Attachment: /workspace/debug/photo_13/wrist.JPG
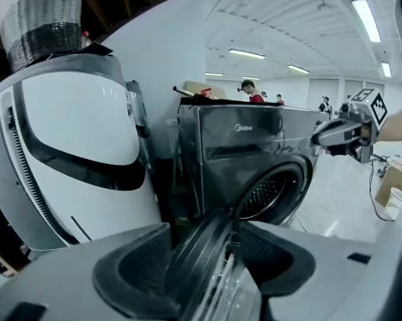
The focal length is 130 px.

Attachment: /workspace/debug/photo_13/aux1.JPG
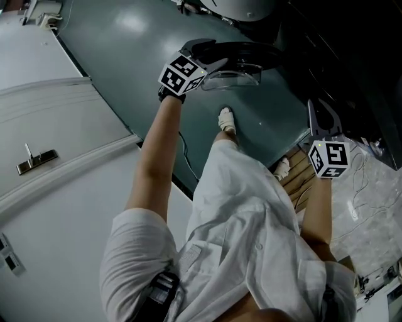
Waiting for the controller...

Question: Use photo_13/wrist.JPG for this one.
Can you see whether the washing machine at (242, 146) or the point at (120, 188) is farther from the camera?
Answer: the point at (120, 188)

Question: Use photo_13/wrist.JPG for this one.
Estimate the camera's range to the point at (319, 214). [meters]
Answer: 1.332 m

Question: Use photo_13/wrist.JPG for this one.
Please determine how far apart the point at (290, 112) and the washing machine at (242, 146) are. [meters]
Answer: 0.191 m

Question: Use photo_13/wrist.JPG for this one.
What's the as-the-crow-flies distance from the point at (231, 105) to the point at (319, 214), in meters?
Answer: 2.096 m

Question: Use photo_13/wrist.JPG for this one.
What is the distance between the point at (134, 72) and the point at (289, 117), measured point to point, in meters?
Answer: 1.679 m

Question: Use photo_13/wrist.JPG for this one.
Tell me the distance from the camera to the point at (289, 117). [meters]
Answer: 0.331 m

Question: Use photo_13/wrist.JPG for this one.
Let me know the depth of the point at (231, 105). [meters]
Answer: 0.283 m

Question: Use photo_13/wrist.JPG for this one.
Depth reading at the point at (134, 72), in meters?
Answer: 1.277 m

